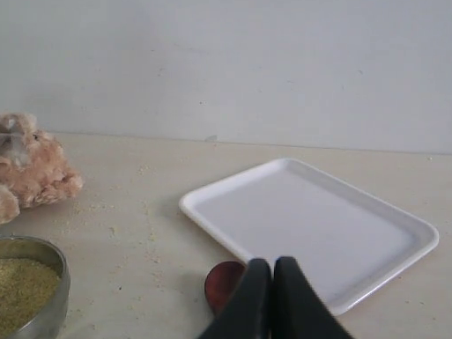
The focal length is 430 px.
the tray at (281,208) horizontal offset from tool tip:
Right: 0.013 meters
the spoon forward separation from the jaw tips along the approach axis:
0.233 meters
the spoon L/R of the fingertips:
Left
